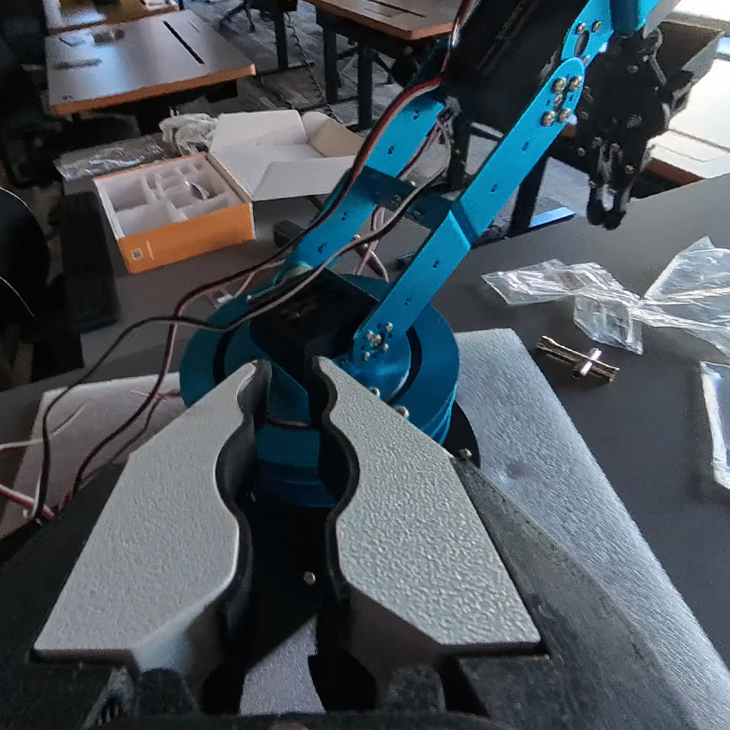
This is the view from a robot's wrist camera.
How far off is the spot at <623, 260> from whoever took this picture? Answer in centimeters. Its depth is about 41.2 centimeters.
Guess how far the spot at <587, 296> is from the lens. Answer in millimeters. 369 millimeters.
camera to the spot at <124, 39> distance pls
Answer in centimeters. I'd estimate 235.1 centimeters.
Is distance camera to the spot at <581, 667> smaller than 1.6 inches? nope
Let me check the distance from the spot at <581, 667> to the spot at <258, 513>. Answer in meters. Estimated: 0.194 meters.
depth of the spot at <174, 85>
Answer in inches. 72.4 inches.
